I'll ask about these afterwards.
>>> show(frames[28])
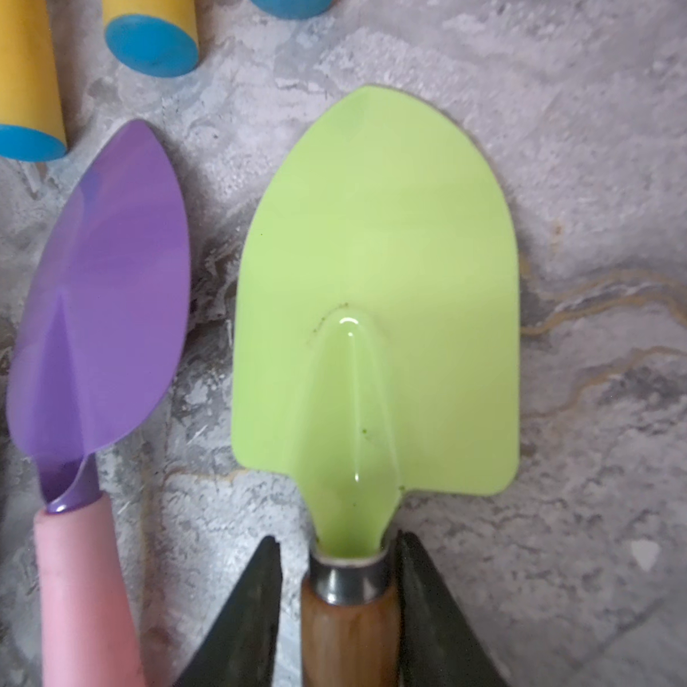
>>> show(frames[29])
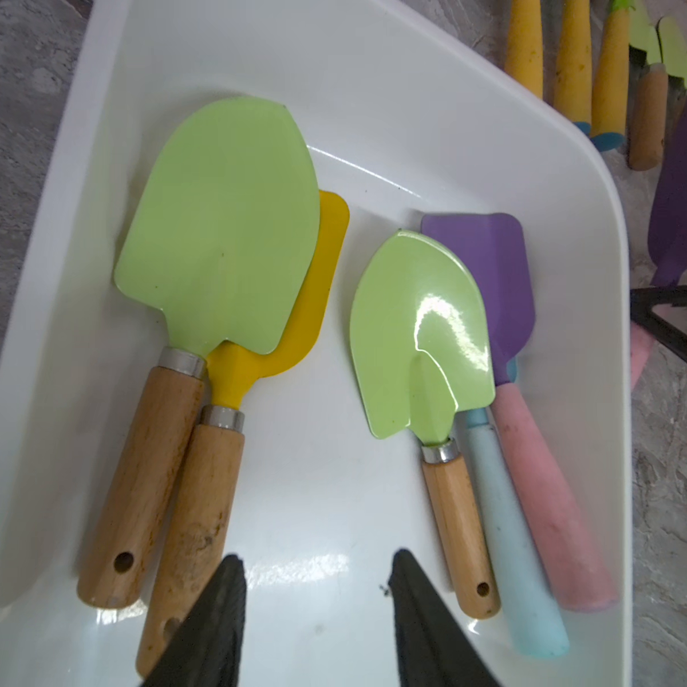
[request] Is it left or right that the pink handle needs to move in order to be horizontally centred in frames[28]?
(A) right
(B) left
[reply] A
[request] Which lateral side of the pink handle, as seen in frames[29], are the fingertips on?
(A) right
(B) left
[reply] B
